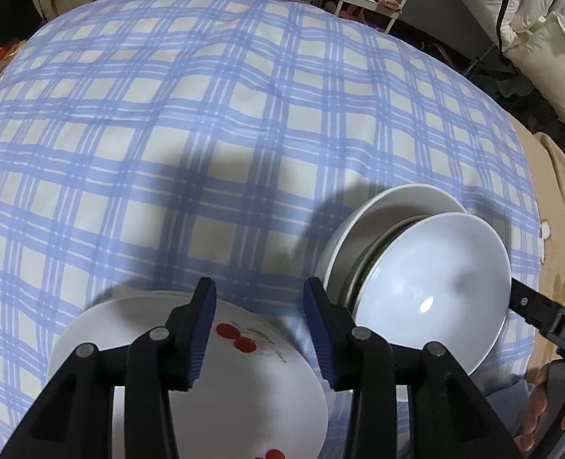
How far does the camera sit from point x=89, y=108? 16.3 centimetres
How far off is point x=199, y=196 from the plain white bowl at x=431, y=288? 17.2 centimetres
How far away from the viewer does the plain white bowl at x=431, y=288 sit? 15.4 centimetres
How far apart are point x=248, y=392 and point x=195, y=185 in real space, point to point? 14.7 centimetres
Find the distance between point x=287, y=120 and the camera. 19.8 centimetres
What's the distance to point x=457, y=252 from the camera position? 14.0 centimetres
Estimate how far from the lens point x=248, y=392 is. 14.7 centimetres
